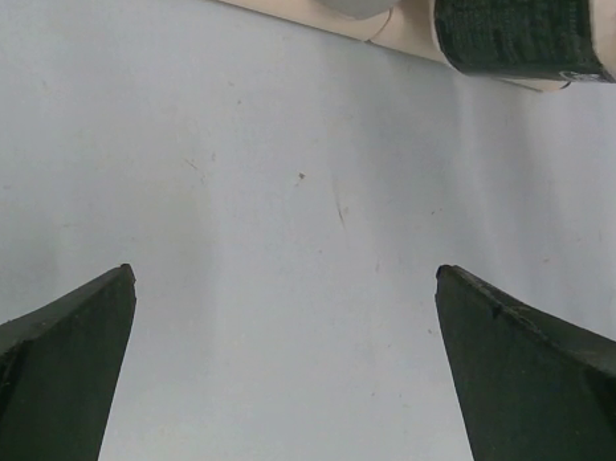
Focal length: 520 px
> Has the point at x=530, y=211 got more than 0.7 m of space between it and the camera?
No
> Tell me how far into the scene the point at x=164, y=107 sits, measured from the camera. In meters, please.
That's 0.261 m.
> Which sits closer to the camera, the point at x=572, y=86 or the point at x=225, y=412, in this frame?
Closer: the point at x=225, y=412
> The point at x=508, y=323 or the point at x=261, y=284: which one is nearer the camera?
Pretty sure it's the point at x=508, y=323.
